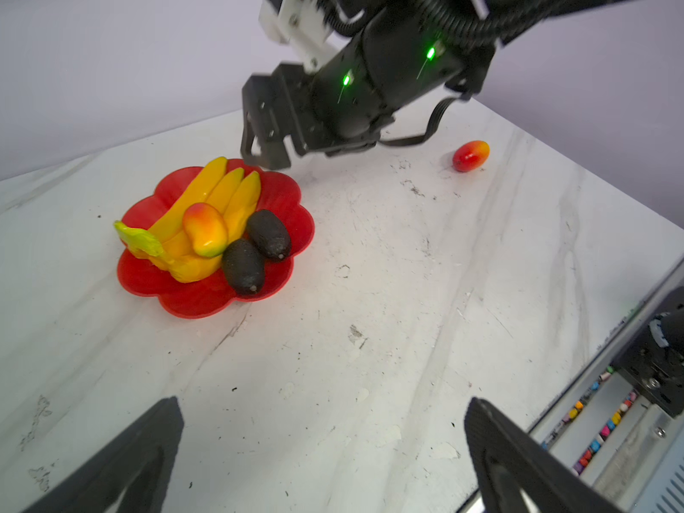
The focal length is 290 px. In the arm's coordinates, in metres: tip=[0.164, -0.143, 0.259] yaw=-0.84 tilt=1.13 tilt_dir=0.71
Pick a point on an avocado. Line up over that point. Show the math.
Avocado: pixel (269, 234)
Where the gripper would land: (315, 468)
Offset right in the picture ≈ -0.063 m
Offset up in the picture ≈ 0.232 m
Picture right, in the arm's axes = (cos(yaw), sin(yaw)) = (cos(-0.84), sin(-0.84)) = (0.667, -0.745)
Picture up, in the arm's axes = (-sin(yaw), cos(yaw)) = (0.745, 0.667)
Move = offset right × picture right + offset up × picture up = -0.063 × (0.667, -0.745) + 0.232 × (0.745, 0.667) = (0.131, 0.202) m
Target = tip + move = (0.164, -0.143) + (0.131, 0.202) = (0.295, 0.059) m
Distance to move = √(0.131² + 0.202²) = 0.241 m
Lined up before the move (within 0.02 m)? 0.241 ≥ 0.02, so no
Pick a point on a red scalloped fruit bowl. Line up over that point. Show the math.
Red scalloped fruit bowl: pixel (194, 300)
Where the gripper would land: (315, 468)
Offset right in the picture ≈ -0.150 m
Offset up in the picture ≈ 0.160 m
Picture right, in the arm's axes = (cos(yaw), sin(yaw)) = (cos(-0.84), sin(-0.84)) = (0.667, -0.745)
Picture up, in the arm's axes = (-sin(yaw), cos(yaw)) = (0.745, 0.667)
Move = offset right × picture right + offset up × picture up = -0.150 × (0.667, -0.745) + 0.160 × (0.745, 0.667) = (0.019, 0.218) m
Target = tip + move = (0.164, -0.143) + (0.019, 0.218) = (0.183, 0.075) m
Distance to move = √(0.019² + 0.218²) = 0.219 m
Lined up before the move (within 0.02 m)? 0.219 ≥ 0.02, so no
